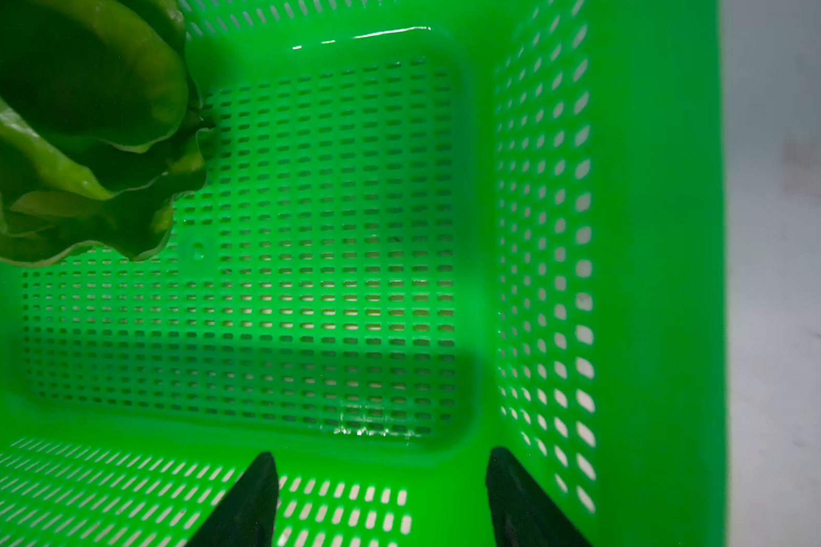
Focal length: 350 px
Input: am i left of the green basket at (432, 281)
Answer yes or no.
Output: yes
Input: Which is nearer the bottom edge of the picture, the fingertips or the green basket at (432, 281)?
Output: the fingertips
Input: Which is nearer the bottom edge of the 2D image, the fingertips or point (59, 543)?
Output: point (59, 543)
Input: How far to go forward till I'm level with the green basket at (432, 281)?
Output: 86mm
